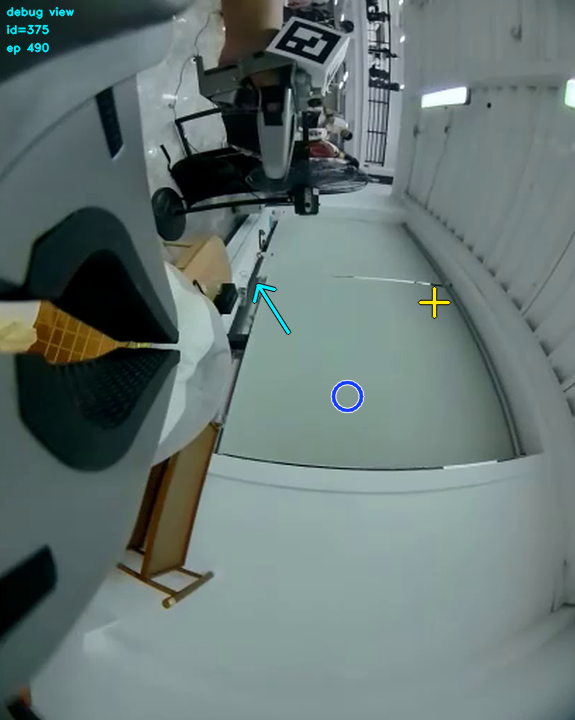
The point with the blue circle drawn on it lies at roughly 1.2 m from the camera.
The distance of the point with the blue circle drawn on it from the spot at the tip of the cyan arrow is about 1.4 m.
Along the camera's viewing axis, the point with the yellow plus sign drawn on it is 1.6 m out.
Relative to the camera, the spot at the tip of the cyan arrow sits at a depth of 2.0 m.
